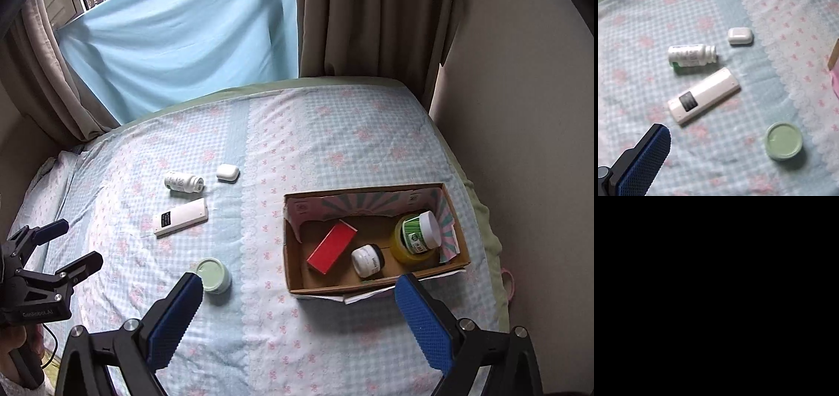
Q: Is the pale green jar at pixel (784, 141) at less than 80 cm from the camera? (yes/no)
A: Yes
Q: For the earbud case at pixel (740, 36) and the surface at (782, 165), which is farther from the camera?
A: The earbud case at pixel (740, 36)
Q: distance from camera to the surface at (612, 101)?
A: 50 cm
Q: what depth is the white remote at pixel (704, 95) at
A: 45 cm
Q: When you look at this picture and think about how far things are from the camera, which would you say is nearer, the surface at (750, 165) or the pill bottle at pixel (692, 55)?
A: The surface at (750, 165)
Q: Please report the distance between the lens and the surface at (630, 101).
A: 49 cm
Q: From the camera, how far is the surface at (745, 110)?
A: 44 cm
